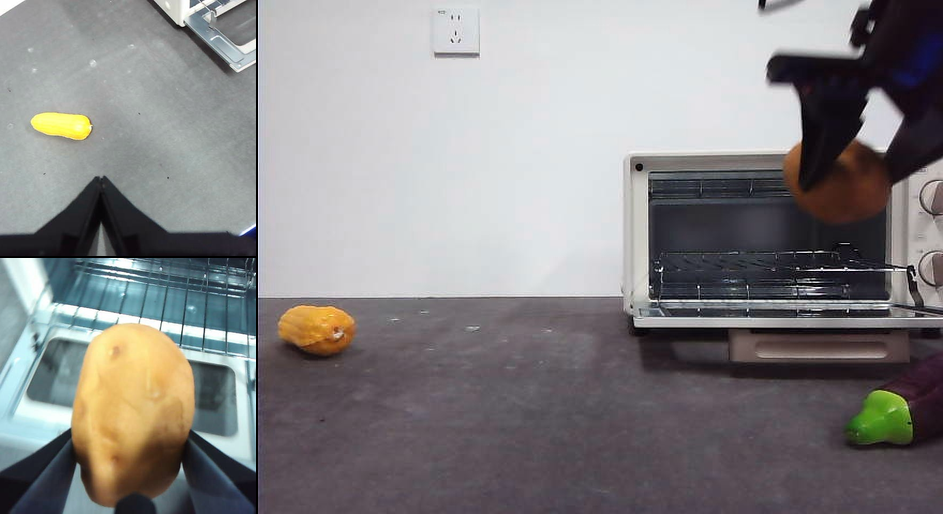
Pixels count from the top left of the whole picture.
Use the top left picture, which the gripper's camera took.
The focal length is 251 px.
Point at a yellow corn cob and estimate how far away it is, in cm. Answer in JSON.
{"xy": [61, 125], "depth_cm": 47.8}
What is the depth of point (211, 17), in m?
0.48
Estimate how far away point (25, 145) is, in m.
0.53
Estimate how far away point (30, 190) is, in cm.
48.1
